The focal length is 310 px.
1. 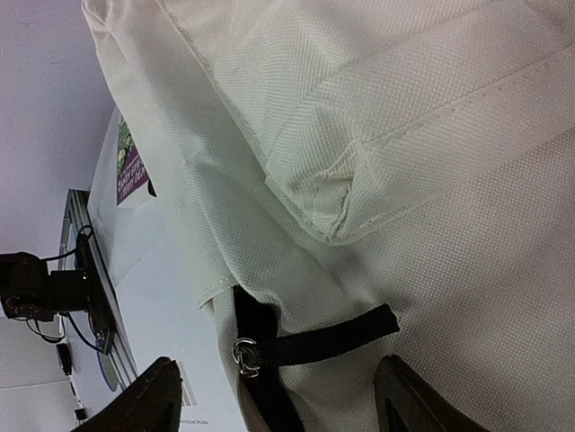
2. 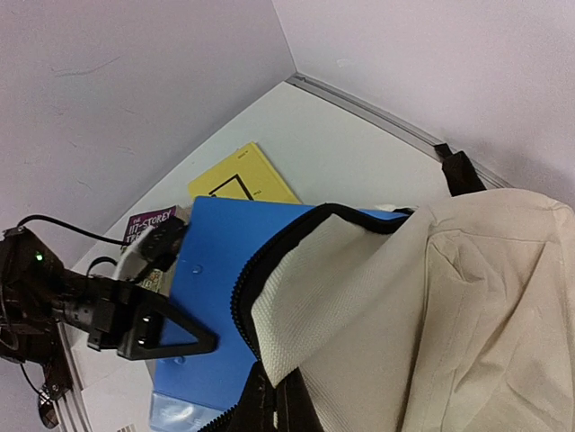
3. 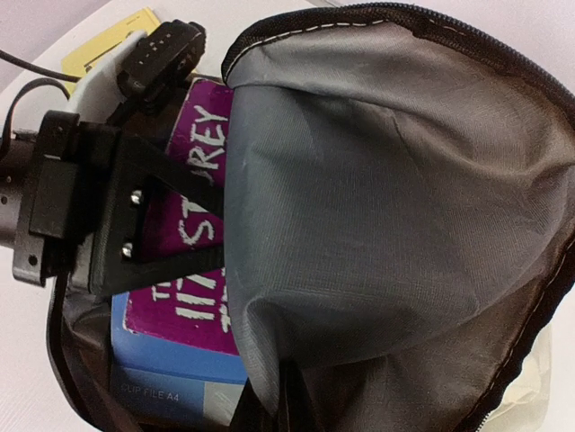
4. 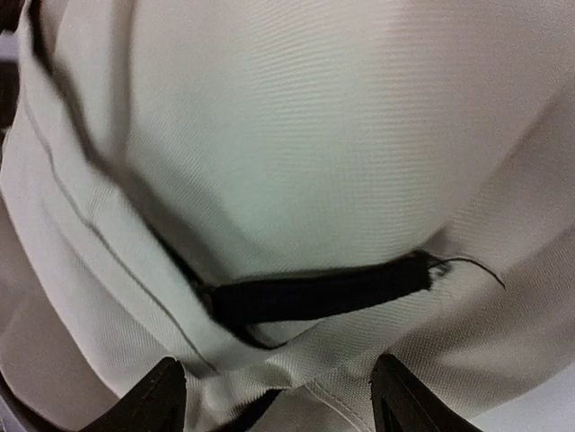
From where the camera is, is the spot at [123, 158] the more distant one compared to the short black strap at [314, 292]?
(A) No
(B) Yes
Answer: B
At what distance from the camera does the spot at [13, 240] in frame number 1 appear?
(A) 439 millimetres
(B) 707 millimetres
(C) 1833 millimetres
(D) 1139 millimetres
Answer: A
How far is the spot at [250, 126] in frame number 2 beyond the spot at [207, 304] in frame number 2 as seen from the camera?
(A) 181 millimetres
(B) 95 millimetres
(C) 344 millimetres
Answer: C
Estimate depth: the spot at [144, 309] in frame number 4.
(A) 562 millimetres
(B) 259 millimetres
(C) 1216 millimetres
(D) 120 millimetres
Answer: D
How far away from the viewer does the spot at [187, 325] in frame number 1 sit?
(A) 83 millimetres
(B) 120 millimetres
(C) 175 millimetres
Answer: C
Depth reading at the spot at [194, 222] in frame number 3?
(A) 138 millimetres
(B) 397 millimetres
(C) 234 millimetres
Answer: A
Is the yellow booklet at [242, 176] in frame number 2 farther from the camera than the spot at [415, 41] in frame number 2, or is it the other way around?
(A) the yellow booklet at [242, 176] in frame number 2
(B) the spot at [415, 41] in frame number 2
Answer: A
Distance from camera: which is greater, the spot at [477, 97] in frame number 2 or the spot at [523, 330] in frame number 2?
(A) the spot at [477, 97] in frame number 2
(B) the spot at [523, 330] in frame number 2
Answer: A
